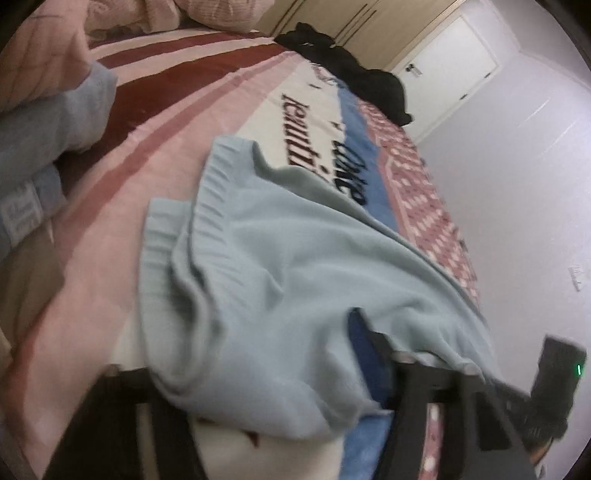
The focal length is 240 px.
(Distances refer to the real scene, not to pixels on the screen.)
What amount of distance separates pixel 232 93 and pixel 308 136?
0.12 meters

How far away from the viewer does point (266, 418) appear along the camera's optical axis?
7.1 cm

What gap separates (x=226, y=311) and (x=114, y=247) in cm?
7.4

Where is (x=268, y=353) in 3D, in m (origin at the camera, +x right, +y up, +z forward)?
(-0.013, -0.057, 0.108)

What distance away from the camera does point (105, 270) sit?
9.0 centimetres

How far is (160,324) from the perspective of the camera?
9.0 cm

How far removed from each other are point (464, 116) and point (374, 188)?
104.70 inches

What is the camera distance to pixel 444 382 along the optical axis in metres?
0.06

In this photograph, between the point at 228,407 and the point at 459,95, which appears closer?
the point at 228,407

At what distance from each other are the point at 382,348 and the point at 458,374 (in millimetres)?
34

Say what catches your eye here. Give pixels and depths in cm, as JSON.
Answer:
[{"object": "bed", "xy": [145, 118], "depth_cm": 15.5}, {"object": "light blue pants", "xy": [276, 268], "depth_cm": 14.0}]

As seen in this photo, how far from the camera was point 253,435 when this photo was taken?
8.6cm

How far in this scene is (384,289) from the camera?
179 millimetres

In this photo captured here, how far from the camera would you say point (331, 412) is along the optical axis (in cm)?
10.1

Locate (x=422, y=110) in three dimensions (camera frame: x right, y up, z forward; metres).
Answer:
(1.458, 1.501, 2.100)

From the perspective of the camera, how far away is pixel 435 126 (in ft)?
7.29

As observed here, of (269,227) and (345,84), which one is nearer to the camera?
(269,227)

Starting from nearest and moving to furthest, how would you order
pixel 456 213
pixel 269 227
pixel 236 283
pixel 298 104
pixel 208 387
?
pixel 208 387 → pixel 236 283 → pixel 269 227 → pixel 298 104 → pixel 456 213
